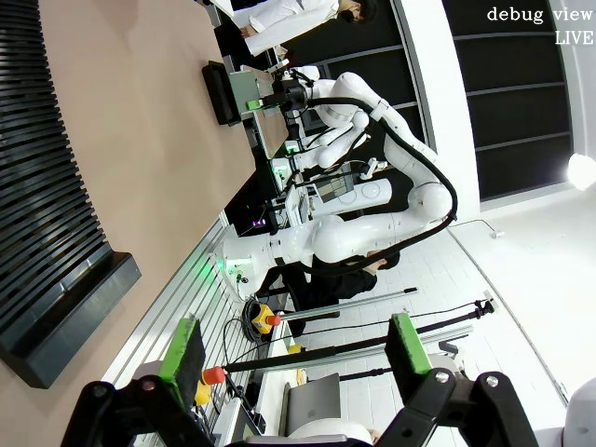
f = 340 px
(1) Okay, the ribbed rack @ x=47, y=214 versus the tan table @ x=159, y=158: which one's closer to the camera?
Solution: ribbed rack
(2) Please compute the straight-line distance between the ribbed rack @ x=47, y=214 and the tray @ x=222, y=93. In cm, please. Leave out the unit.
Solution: 68
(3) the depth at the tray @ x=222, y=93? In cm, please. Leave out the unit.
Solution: 83
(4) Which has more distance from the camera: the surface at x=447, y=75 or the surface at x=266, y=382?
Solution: surface at x=447, y=75
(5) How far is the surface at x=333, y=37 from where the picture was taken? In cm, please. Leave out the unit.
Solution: 431
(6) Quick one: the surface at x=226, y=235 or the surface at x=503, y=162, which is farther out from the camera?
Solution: surface at x=503, y=162
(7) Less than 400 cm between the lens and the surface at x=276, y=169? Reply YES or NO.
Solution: YES
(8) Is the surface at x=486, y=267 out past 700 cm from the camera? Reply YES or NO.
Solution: NO
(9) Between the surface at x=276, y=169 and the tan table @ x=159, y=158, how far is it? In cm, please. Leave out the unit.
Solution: 157
